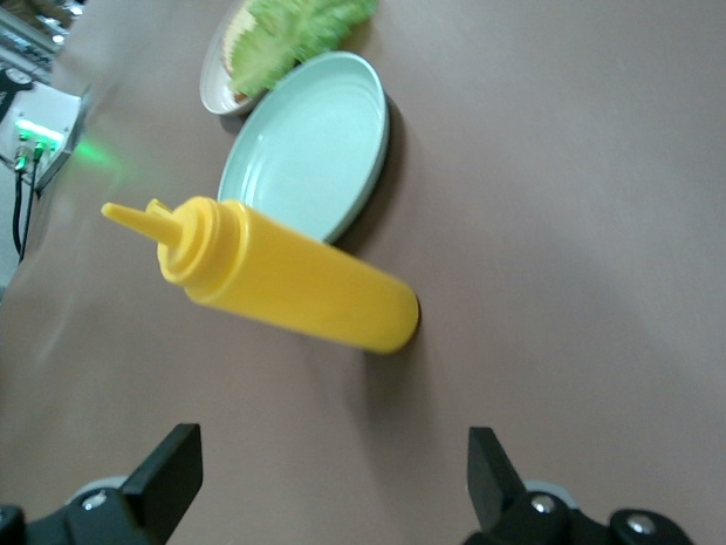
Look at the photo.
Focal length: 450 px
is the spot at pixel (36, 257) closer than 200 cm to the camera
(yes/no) yes
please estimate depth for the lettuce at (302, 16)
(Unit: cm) 44 cm
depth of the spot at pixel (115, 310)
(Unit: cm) 58 cm
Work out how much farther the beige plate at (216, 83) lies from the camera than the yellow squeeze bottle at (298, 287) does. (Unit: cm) 35 cm
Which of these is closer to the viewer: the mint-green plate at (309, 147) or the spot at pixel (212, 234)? the spot at pixel (212, 234)
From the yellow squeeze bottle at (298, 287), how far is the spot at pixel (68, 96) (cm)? 107 cm
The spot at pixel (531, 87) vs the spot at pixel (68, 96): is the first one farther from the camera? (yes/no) no
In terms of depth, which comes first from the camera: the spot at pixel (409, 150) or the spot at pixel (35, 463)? the spot at pixel (409, 150)
